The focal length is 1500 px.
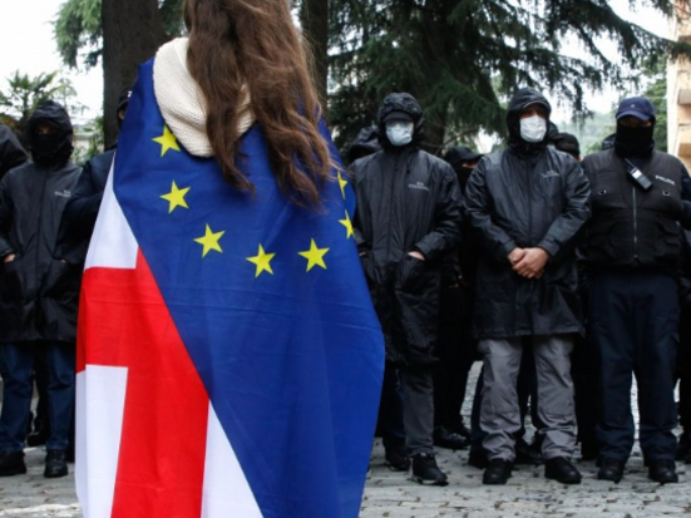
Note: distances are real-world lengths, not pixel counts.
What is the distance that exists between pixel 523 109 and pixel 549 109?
0.81ft

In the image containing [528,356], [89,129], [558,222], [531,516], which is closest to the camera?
[531,516]

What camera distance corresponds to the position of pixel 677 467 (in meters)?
9.58

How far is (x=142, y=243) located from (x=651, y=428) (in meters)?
5.33

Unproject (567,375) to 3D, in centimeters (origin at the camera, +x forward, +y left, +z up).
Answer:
(882, -131, -69)

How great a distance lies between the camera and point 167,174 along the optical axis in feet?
13.9

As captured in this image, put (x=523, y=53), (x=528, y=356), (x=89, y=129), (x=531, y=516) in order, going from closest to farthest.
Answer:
(x=531, y=516) < (x=528, y=356) < (x=523, y=53) < (x=89, y=129)

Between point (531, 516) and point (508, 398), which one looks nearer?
point (531, 516)

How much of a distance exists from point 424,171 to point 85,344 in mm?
4965

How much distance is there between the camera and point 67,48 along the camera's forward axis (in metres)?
26.9

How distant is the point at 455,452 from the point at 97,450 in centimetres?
684

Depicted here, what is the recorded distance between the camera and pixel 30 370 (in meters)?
9.43

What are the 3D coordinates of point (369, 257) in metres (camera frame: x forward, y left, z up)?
(9.01, -0.14, 0.01)

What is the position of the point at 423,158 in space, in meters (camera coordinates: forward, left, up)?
(9.07, -0.47, 0.61)

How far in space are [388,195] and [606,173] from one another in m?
1.33

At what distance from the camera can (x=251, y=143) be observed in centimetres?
425

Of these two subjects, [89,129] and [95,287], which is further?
[89,129]

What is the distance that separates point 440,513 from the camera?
747 cm

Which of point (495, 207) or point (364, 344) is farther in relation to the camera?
point (495, 207)

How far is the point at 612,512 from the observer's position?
24.4 feet

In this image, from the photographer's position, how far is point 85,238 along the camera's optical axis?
29.9 feet

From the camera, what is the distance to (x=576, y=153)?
11001 millimetres

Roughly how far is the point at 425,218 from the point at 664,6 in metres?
19.1
